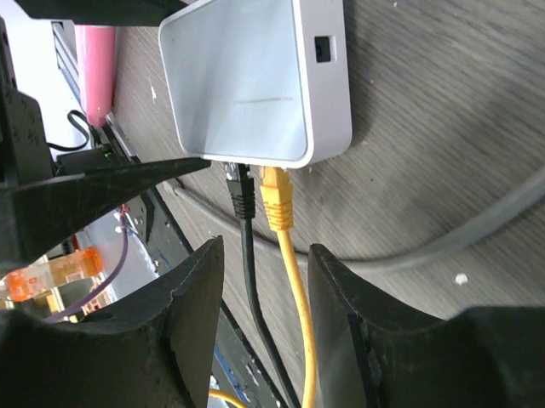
Can you measure the surface at x=391, y=304 to the surface at x=186, y=151? Around 151 mm
is the surface at x=270, y=150 nearer to camera compared to the surface at x=404, y=39 Nope
i need the depth for the surface at x=191, y=142 Around 195 mm
